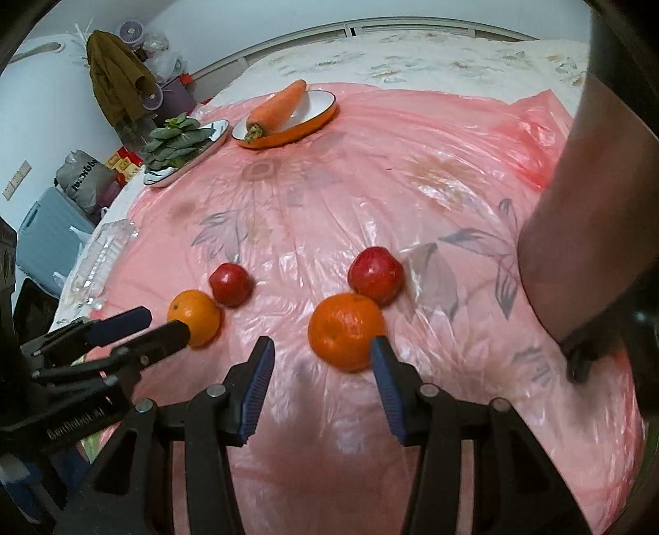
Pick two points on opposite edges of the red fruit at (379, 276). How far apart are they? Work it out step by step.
Real size ≈ 3.5 cm
Edges: (354, 259), (400, 291)
Apparent size = √((400 - 354)² + (291 - 259)²) = 56 px
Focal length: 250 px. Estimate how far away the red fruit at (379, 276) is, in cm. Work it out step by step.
Depth = focal length × real size / apparent size = 250 × 3.5 / 56 = 15.6 cm
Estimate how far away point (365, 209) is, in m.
0.20
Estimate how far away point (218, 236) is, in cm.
23.0
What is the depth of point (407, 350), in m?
0.14
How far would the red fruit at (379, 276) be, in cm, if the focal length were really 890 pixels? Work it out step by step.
Depth = focal length × real size / apparent size = 890 × 3.5 / 56 = 55.6 cm
